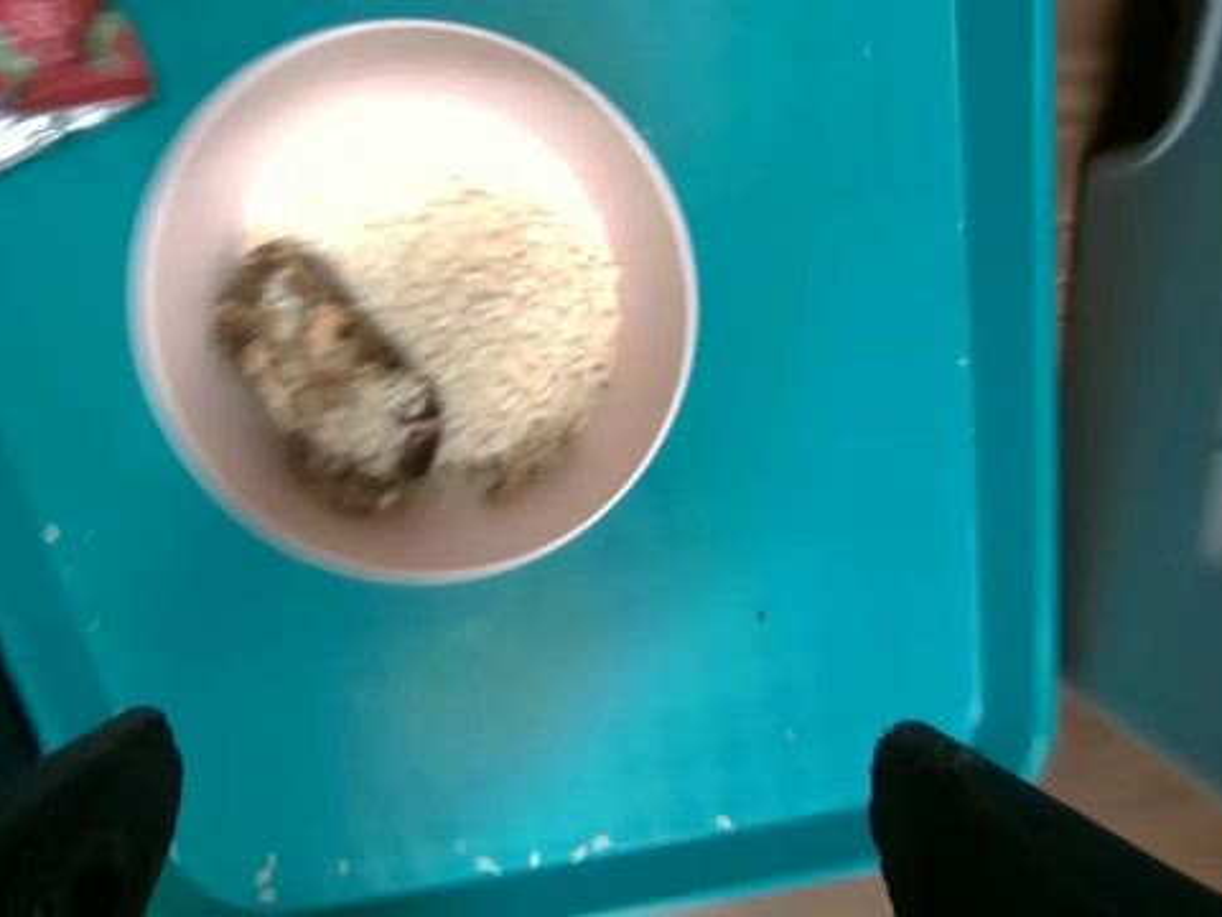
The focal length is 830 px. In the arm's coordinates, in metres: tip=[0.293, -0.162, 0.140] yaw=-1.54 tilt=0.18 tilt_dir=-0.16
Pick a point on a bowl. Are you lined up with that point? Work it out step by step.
Bowl: at (388, 62)
Spot straight below the gripper: (509, 457)
Gap right in the image ≈ -0.027 m
Gap up in the image ≈ 0.092 m
Image right, in the arm's axes = (cos(yaw), sin(yaw)) = (cos(-1.54), sin(-1.54)) = (0.031, -1.000)
Image up, in the arm's axes = (-sin(yaw), cos(yaw)) = (1.000, 0.031)
Move = gap right × image right + gap up × image up = -0.027 × (0.031, -1.000) + 0.092 × (1.000, 0.031) = (0.091, 0.030) m
Target = tip + move = (0.293, -0.162) + (0.091, 0.030) = (0.384, -0.132) m
Distance to move = √(0.091² + 0.030²) = 0.096 m
Lined up (within 0.02 m)? 0.096 ≥ 0.02, so no
